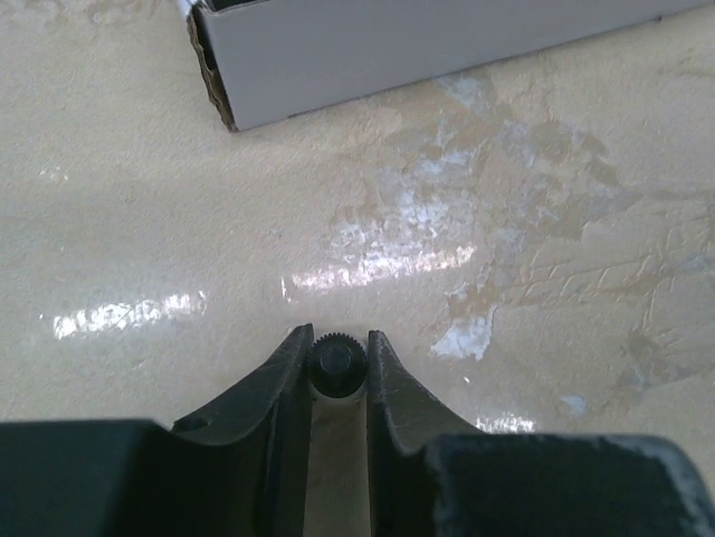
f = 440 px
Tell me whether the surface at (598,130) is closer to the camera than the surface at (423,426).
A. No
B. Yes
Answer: A. No
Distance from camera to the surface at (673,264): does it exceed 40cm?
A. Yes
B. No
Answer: B. No
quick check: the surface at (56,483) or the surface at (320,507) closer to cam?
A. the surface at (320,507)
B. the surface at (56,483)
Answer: B. the surface at (56,483)
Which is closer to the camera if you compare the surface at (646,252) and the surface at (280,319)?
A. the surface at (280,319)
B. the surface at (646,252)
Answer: A. the surface at (280,319)
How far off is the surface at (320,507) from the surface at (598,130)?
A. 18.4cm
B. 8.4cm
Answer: A. 18.4cm
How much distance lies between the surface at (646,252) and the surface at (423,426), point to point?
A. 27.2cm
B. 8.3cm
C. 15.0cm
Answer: C. 15.0cm
